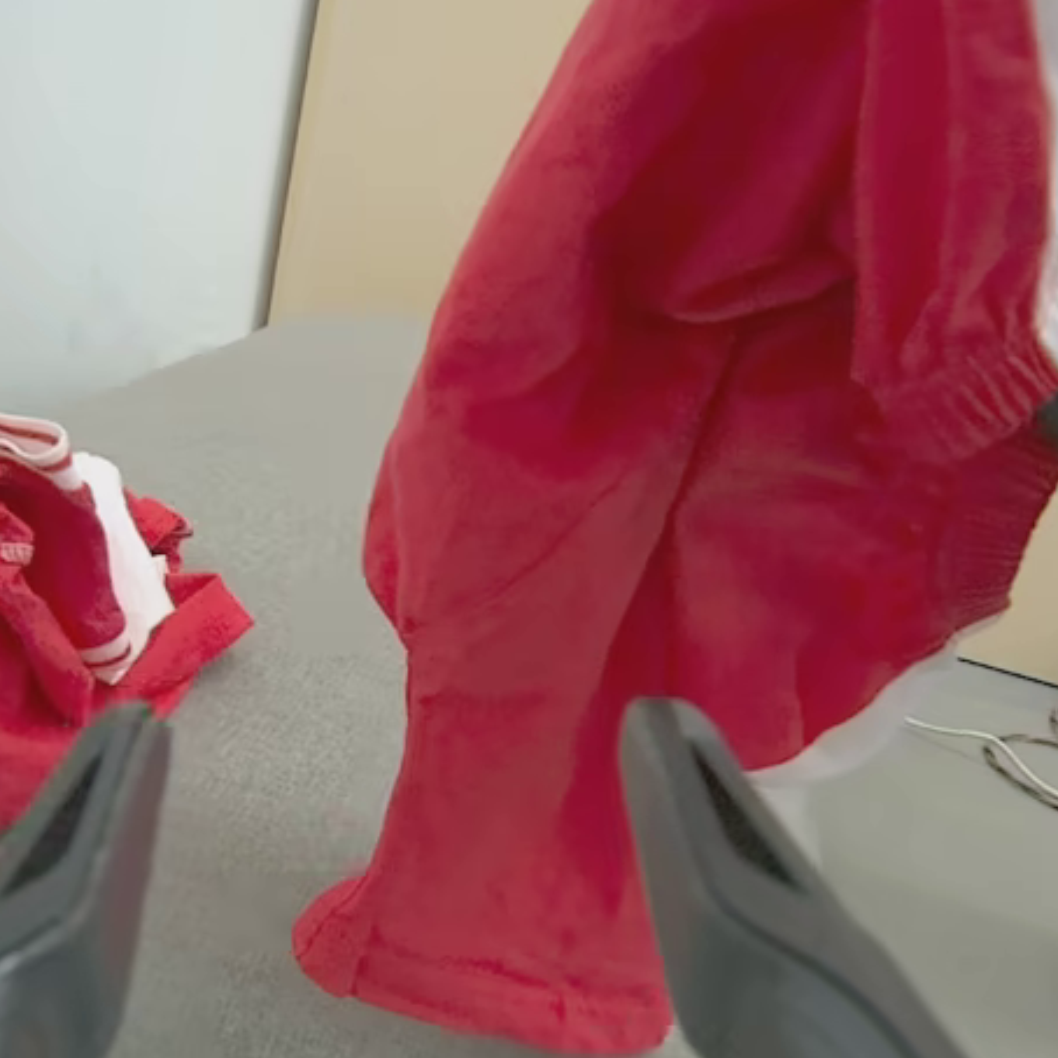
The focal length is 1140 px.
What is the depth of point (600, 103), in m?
0.186
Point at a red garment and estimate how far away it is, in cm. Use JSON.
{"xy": [723, 471], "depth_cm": 22.0}
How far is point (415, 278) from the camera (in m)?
1.447
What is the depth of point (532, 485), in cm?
22.2
